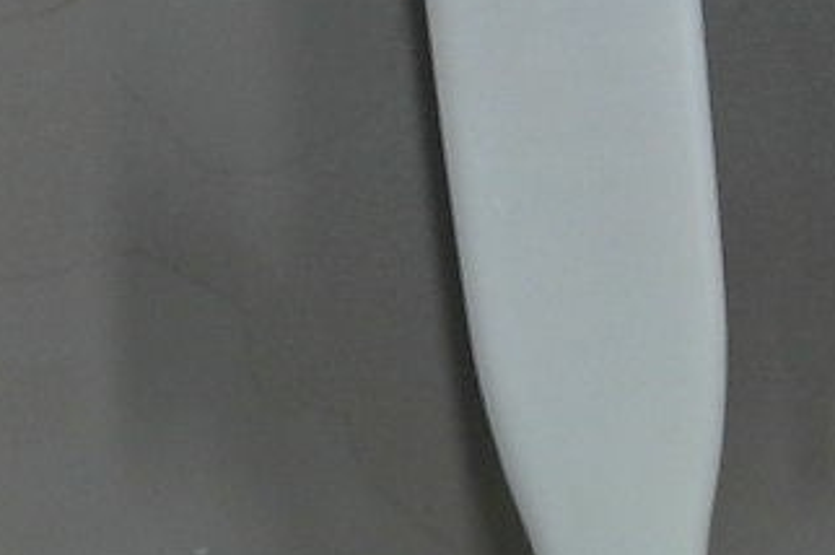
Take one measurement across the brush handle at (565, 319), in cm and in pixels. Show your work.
Actual span ~ 3.8 cm
Edges: (471, 329), (724, 303)
Span in the image = sqrt((724 - 471)**2 + (329 - 303)**2) = 254 px
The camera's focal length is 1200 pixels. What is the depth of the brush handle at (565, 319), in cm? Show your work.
Depth = focal length * actual span / span in the image = 1200 * 3.8 / 254 = 18.0 cm
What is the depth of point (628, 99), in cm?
17.4
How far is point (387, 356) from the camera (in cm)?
23.0
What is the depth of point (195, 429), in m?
0.23
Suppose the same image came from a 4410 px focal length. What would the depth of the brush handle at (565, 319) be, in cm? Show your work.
Depth = focal length * actual span / span in the image = 4410 * 3.8 / 254 = 66.0 cm
